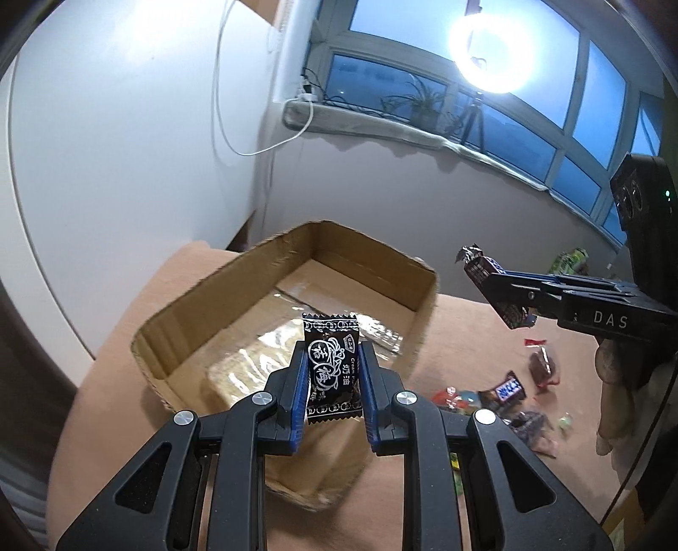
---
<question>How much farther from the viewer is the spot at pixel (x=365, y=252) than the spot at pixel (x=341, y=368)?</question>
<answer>The spot at pixel (x=365, y=252) sits 20.1 centimetres further back.</answer>
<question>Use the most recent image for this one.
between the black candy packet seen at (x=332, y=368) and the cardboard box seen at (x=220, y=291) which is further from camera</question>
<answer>It's the cardboard box.</answer>
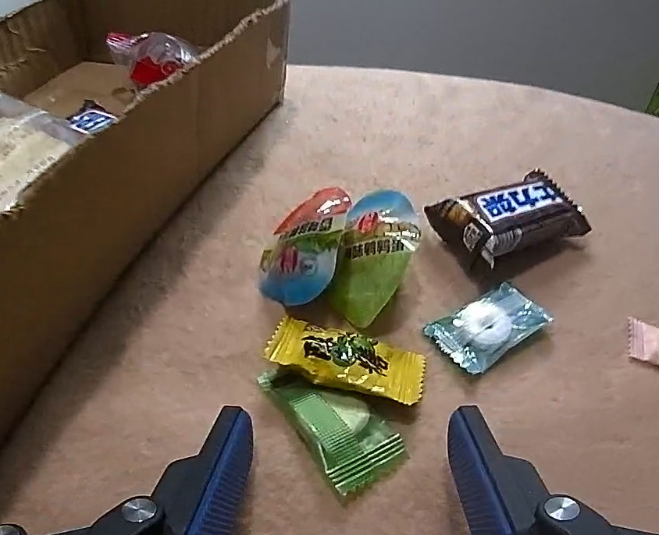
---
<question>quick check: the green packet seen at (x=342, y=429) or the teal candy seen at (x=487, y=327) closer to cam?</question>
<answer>The green packet is closer.</answer>
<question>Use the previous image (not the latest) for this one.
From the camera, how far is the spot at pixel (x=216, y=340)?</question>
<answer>Maybe 22.2 centimetres.</answer>
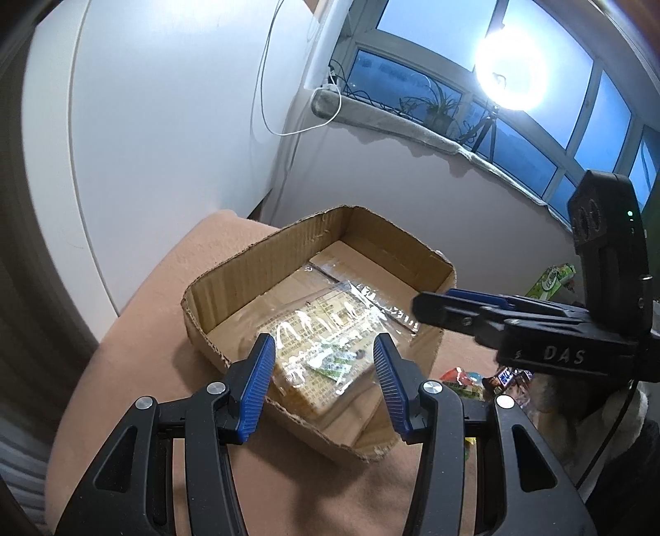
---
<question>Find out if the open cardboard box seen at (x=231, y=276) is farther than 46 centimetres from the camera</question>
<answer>nope</answer>
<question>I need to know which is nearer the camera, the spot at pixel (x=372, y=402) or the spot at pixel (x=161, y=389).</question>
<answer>Should be the spot at pixel (x=161, y=389).</answer>
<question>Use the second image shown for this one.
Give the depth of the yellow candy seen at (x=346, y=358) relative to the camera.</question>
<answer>Roughly 14.1 centimetres from the viewpoint.</answer>
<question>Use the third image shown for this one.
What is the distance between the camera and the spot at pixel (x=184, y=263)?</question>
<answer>26.5 centimetres or so.</answer>
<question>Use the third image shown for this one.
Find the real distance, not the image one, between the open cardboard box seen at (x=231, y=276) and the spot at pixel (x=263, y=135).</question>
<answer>Just about 39.2 centimetres.</answer>
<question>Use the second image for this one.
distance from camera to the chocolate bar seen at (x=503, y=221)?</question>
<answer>17.7 centimetres or so.</answer>
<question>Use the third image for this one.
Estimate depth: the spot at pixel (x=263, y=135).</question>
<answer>The camera is 46.0 centimetres from the spot at pixel (x=263, y=135).</answer>
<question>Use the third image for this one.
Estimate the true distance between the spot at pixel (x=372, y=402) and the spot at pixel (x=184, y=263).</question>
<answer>That's roughly 24.9 centimetres.</answer>
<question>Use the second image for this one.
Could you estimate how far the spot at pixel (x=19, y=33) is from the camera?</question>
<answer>I'd estimate 22.8 centimetres.</answer>
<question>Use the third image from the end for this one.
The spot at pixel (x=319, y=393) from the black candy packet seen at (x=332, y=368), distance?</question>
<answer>Best guess: 1.3 centimetres.</answer>
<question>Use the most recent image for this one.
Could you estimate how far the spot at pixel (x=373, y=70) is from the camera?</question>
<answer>The depth is 100.5 centimetres.</answer>
